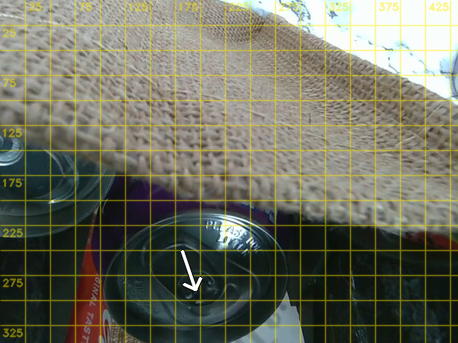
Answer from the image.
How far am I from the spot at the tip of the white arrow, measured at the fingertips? 2.4 in
